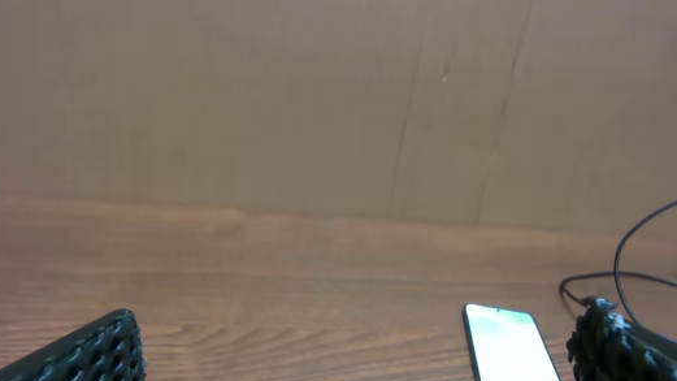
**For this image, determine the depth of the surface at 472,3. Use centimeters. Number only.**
54.6

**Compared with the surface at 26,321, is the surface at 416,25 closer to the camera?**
No

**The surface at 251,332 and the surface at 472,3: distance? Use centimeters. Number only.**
48.1

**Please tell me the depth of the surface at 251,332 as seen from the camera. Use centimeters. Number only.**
39.8

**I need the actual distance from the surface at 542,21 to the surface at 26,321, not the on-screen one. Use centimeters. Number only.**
68.2

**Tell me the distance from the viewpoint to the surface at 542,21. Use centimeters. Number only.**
56.5

